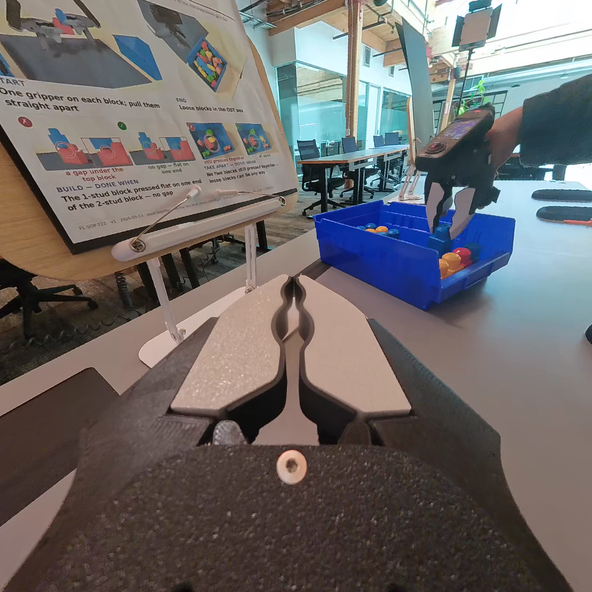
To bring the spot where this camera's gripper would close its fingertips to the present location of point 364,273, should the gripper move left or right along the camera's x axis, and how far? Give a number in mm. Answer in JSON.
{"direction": "right", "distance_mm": 128}

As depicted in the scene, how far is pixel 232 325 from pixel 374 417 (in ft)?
0.180

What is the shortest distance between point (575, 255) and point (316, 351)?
713 millimetres

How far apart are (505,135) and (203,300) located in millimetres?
535

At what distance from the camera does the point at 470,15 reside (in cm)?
212.3

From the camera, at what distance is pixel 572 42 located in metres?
4.281

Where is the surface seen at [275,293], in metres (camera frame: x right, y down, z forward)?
(-0.009, -0.001, 0.109)

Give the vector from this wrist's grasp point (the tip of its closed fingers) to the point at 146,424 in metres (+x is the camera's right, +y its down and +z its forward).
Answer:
(-0.035, 0.040, -0.084)

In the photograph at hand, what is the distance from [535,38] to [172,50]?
745.7cm

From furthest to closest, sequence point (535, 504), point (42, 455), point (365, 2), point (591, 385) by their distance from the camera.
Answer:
1. point (365, 2)
2. point (591, 385)
3. point (42, 455)
4. point (535, 504)

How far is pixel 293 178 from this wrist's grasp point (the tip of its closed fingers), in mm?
279

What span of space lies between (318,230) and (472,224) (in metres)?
0.286

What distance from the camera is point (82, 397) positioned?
0.939 feet

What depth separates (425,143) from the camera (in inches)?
39.74

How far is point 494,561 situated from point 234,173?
33.8cm

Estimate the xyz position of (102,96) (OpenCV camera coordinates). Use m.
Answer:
(-0.163, -0.168, 0.209)

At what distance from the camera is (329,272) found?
1.711ft

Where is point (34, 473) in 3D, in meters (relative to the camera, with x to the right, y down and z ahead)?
(-0.230, 0.156, 0.218)

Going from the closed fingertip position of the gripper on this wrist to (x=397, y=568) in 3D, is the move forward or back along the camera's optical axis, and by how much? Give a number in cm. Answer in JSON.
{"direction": "back", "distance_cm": 10.6}

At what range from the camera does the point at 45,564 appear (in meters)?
0.040

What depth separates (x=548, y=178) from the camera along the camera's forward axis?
222.0 cm

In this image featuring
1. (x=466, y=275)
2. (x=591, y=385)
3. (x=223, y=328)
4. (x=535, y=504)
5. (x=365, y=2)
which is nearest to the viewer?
(x=223, y=328)

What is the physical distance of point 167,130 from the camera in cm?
24.6

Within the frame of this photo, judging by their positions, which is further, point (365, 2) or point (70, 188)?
point (365, 2)

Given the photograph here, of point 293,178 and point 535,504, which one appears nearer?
point 535,504

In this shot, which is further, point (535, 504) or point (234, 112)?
point (234, 112)

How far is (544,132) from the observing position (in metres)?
0.335
